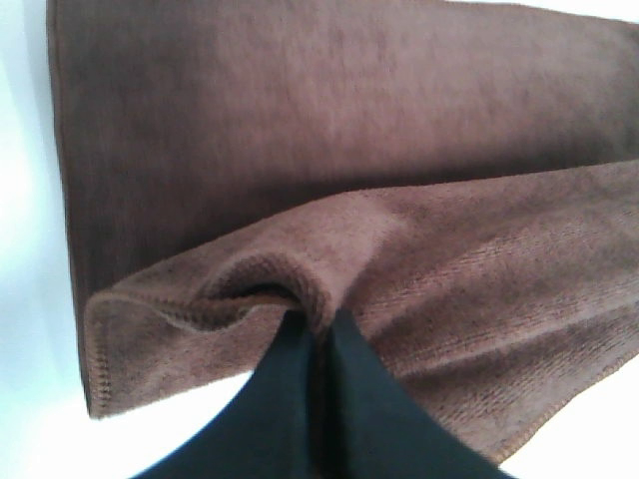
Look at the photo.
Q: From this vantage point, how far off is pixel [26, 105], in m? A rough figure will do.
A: Depth: 0.16 m.
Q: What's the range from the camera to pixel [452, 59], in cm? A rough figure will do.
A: It's about 23 cm away.
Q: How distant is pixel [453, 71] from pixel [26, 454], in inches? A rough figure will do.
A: It comes to 9 in.
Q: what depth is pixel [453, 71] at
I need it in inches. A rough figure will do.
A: Close to 9 in.
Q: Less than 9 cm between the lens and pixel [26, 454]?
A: No.
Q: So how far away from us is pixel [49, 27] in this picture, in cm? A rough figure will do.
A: Roughly 16 cm from the viewpoint.
